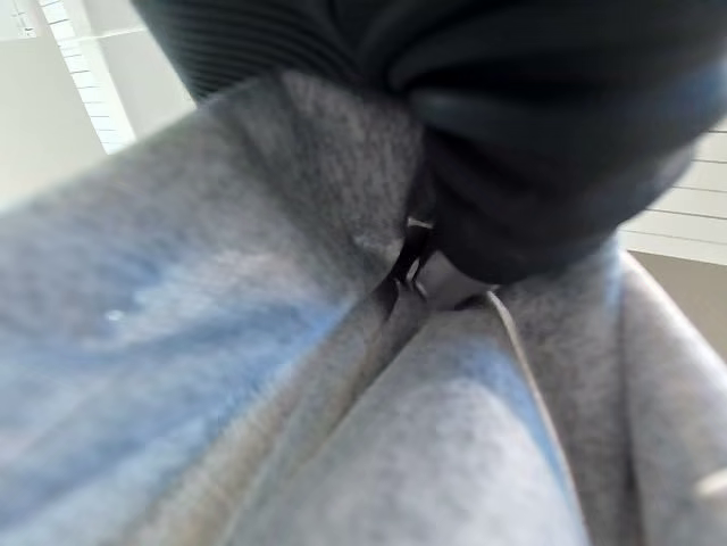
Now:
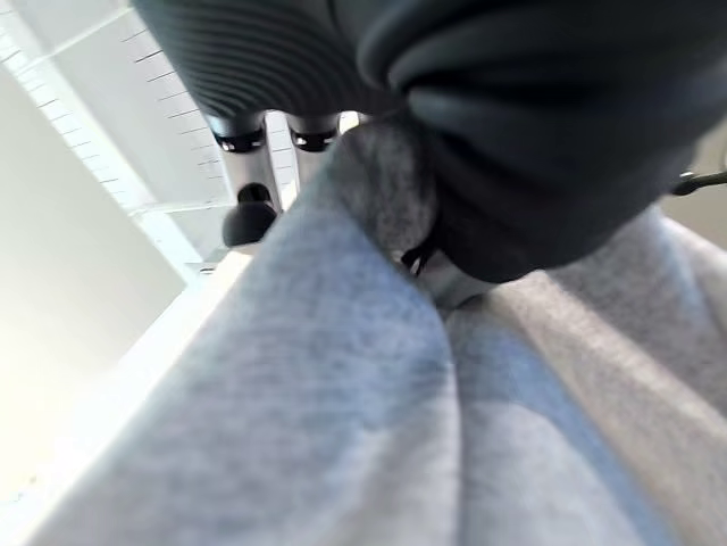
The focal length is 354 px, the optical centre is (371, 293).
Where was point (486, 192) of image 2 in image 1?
on the gripper
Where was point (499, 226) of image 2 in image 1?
on the gripper
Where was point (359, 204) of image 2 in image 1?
moved
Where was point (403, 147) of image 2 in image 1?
moved
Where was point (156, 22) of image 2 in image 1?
on the gripper
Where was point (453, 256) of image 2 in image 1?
on the gripper
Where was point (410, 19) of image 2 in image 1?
on the gripper
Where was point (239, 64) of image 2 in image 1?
on the gripper
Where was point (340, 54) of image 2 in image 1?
on the gripper
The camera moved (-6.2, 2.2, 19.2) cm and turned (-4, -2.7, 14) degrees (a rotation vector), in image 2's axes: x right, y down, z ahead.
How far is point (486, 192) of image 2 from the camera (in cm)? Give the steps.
Match in image 1: it moves with the camera, so can't triangulate
Depth ≈ 6.0 cm
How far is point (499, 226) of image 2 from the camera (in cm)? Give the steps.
Match in image 1: it moves with the camera, so can't triangulate
Depth ≈ 6.5 cm
